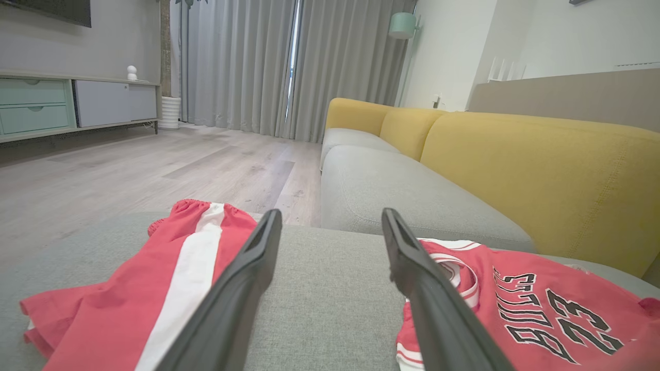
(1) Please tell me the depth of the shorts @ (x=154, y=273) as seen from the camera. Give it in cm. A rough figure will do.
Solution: 24 centimetres.
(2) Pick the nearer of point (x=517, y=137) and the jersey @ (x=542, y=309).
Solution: The jersey @ (x=542, y=309).
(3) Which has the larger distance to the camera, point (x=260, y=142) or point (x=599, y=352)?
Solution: Point (x=260, y=142).
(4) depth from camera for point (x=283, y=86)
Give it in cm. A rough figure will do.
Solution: 341 centimetres.
